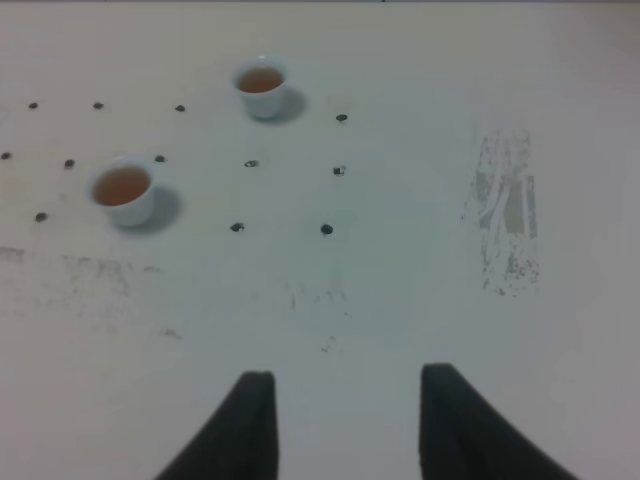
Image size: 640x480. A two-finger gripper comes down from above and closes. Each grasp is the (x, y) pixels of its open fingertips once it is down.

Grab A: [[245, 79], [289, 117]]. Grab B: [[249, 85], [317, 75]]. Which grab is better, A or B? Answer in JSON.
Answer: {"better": "A", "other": "finger_hits_object"}

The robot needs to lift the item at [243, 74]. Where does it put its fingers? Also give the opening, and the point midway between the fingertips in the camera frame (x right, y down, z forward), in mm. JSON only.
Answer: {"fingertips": [[223, 106], [302, 91]], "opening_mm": 75, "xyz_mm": [-52, -136, 564]}

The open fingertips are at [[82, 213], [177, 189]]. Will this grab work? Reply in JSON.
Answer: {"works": true}

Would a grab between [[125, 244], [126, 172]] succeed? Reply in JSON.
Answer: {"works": true}

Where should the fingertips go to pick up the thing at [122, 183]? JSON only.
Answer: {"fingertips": [[84, 225], [175, 187]]}

